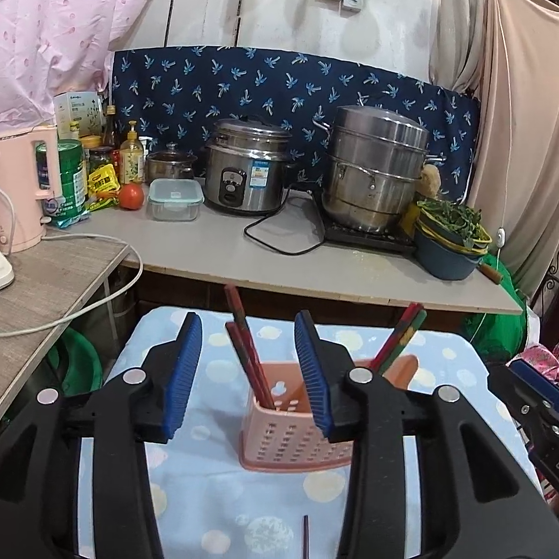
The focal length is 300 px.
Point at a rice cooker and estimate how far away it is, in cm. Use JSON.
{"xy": [250, 157], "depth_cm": 78.4}
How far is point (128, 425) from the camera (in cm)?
5.7
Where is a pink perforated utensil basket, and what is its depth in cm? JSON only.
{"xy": [283, 440], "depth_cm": 24.4}
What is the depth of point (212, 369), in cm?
42.2
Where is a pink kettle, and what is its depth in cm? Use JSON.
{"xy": [10, 152], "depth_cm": 42.1}
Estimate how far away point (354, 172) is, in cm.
70.6
